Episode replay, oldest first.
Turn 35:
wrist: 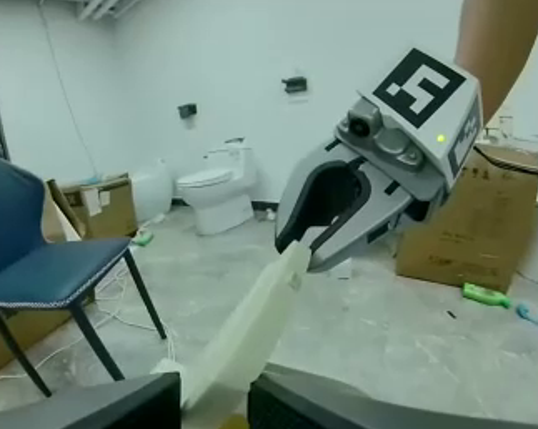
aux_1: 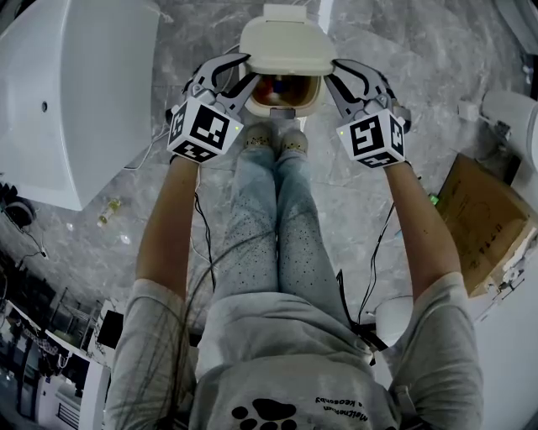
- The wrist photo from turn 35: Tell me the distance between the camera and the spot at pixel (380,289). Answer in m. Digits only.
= 1.18
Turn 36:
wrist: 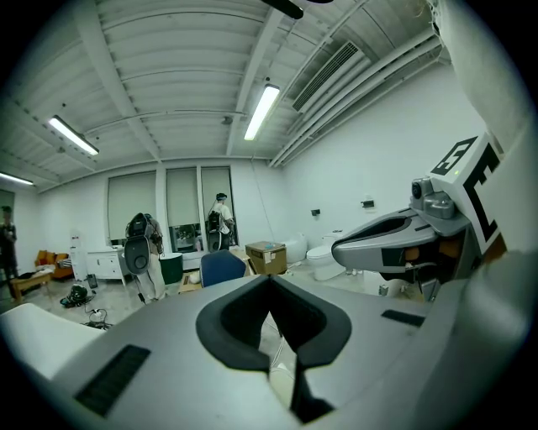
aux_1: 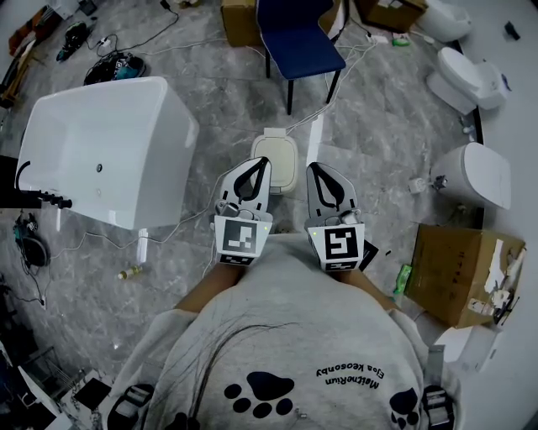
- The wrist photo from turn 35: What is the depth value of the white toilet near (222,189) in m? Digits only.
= 1.94
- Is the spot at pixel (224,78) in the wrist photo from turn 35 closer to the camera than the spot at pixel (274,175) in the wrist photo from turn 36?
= yes
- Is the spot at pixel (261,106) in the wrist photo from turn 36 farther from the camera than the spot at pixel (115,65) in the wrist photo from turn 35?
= no
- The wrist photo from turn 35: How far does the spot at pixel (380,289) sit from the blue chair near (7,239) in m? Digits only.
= 1.54
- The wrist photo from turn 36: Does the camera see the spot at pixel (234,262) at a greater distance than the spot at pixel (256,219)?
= no
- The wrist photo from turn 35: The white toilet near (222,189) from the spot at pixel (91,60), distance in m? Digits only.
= 2.55
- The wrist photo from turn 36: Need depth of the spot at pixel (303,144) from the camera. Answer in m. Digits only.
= 2.83
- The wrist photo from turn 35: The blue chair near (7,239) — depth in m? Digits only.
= 0.54
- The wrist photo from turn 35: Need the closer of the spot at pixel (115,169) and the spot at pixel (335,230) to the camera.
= spot at pixel (335,230)
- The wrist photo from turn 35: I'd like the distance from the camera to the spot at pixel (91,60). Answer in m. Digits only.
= 2.47
